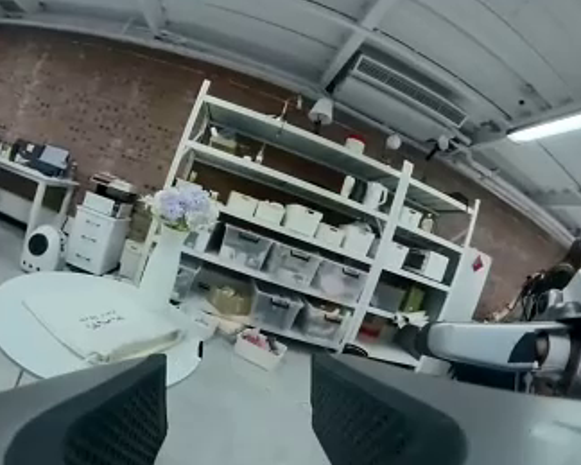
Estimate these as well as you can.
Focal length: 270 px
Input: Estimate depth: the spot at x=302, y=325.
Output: 2.36 m.
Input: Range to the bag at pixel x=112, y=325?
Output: It's 0.47 m away.
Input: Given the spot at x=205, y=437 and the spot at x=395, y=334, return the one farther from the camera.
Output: The spot at x=395, y=334.
